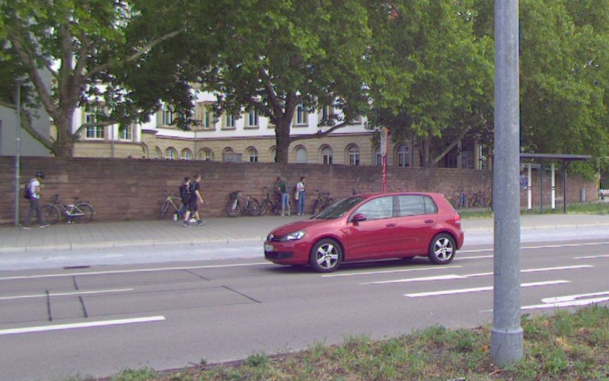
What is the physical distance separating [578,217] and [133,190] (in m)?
16.6

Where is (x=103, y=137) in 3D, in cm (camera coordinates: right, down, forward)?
(-1517, -396, 5428)

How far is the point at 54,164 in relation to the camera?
952 inches

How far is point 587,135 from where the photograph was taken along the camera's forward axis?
46.4m

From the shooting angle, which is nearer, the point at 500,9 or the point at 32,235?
the point at 500,9

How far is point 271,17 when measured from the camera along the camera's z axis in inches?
807

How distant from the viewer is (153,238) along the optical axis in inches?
747

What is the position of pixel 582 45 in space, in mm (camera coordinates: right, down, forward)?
(16284, -8216, 37136)

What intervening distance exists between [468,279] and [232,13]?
1303 cm

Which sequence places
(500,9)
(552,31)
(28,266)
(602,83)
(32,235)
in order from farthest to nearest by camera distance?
1. (602,83)
2. (552,31)
3. (32,235)
4. (28,266)
5. (500,9)

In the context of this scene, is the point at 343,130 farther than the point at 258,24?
Yes

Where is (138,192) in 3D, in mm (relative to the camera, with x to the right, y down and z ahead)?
(-5980, 60, 25900)

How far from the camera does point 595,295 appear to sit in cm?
812

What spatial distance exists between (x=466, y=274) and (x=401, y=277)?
117cm

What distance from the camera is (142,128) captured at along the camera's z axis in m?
62.2

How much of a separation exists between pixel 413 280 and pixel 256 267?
3.78 meters

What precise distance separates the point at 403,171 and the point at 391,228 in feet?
72.3

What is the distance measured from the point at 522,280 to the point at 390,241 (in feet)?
12.3

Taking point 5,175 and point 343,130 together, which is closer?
point 5,175

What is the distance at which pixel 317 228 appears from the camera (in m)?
13.1

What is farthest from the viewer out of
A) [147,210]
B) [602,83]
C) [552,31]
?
[602,83]

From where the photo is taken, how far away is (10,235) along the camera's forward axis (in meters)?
18.6

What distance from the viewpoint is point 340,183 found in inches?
1253
